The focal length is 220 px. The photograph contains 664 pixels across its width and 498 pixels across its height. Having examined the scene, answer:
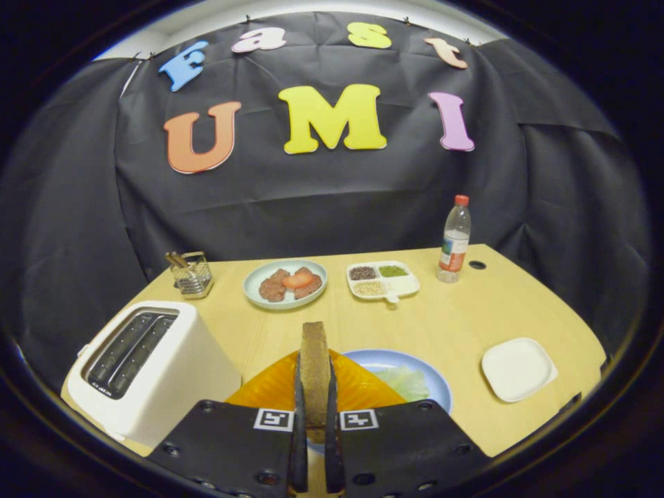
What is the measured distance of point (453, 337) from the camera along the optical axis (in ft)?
1.067

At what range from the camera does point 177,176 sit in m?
0.628

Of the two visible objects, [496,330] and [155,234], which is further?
[155,234]

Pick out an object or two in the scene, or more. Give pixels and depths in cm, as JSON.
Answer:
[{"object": "light wooden bench", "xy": [357, 326], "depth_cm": 38.3}]

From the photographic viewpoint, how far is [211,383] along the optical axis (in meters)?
0.166

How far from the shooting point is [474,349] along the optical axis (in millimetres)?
287

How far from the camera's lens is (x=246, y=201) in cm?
71.0

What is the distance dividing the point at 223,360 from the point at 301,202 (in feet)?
2.046

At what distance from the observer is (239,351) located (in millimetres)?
313

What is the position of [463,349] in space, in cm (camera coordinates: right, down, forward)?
(22.8, 19.4, 29.3)

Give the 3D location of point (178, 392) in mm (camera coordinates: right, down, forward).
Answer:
(-125, 136, 109)

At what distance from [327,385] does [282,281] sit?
0.439 meters

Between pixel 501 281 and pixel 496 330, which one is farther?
pixel 501 281

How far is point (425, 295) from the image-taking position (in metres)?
0.466

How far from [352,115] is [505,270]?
30.84 inches

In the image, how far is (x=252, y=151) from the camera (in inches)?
25.71

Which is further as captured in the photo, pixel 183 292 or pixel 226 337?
pixel 183 292

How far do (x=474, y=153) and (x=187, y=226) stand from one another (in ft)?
3.878
